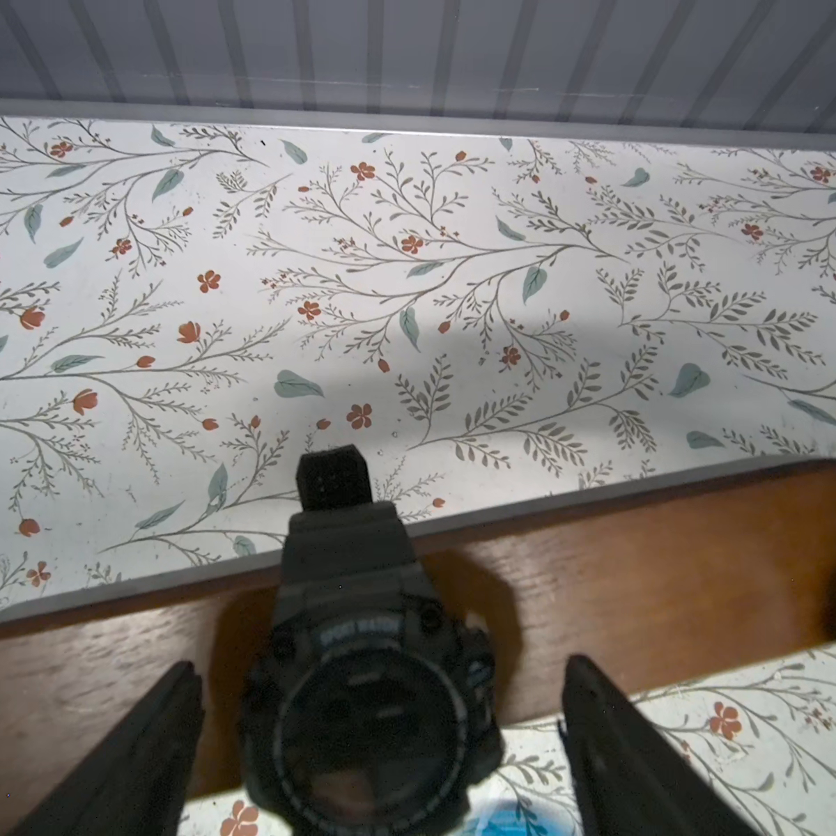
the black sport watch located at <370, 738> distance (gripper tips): 1 centimetre
